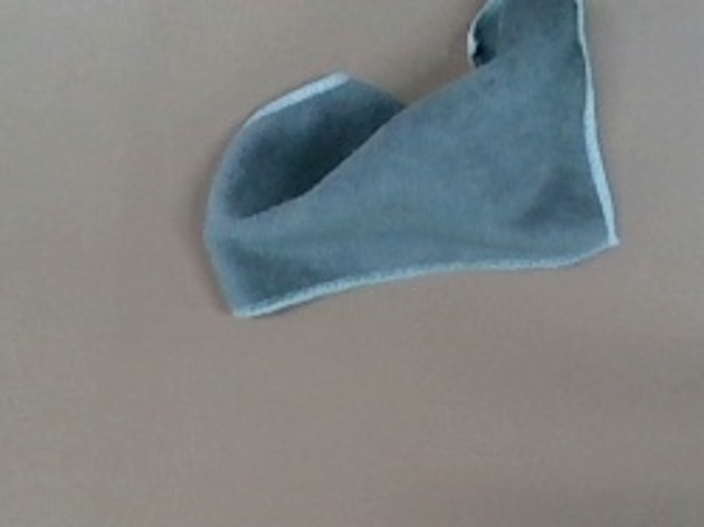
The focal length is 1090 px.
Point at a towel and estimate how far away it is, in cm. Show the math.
Position in the image: (420, 176)
Endpoints: (215, 170), (595, 108)
Span in pixels = √((595 - 215)² + (170 - 108)²) = 385 px
True span ≈ 18.7 cm
Depth = focal length · true span / span in pixels = 1090 · 18.7 / 385 = 52.9 cm
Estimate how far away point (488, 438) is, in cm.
58.5
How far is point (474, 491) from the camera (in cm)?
59.2
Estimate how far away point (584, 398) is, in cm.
58.1
